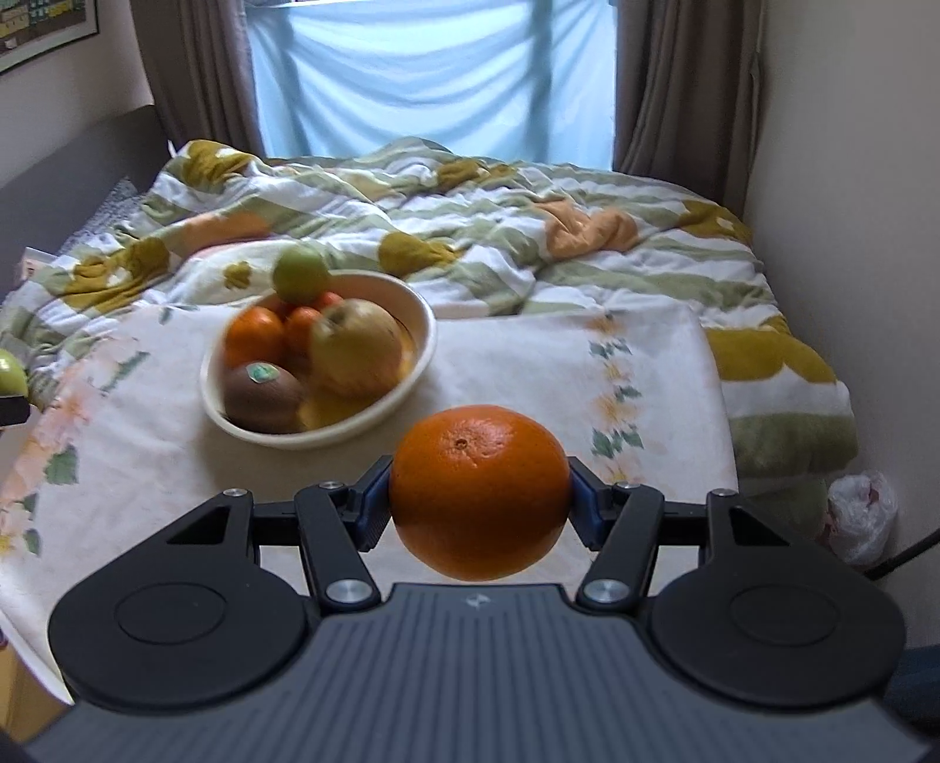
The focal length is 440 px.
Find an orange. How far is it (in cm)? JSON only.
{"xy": [481, 480], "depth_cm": 10.3}
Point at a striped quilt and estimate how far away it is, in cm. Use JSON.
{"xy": [484, 236], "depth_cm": 76.9}
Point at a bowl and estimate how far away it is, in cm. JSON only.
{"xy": [383, 290], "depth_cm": 38.0}
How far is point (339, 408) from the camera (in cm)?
30.7
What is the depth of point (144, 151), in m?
1.15
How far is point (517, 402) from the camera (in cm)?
31.6
